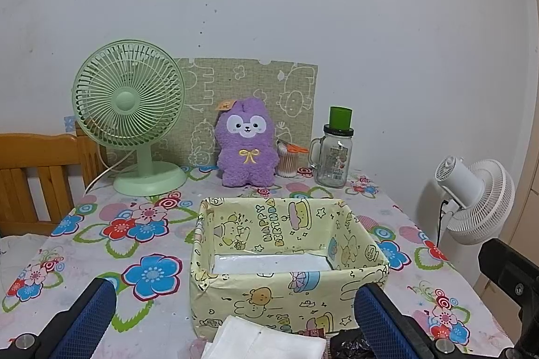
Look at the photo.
Input: If something is placed just left of the green desk fan in the picture, is it on the side of the green desk fan that faces the purple plush toy?
Output: no
Input: Which way would a fan aimed from the green desk fan at the cotton-swab cup push the air, right or left as seen by the camera?
Output: right
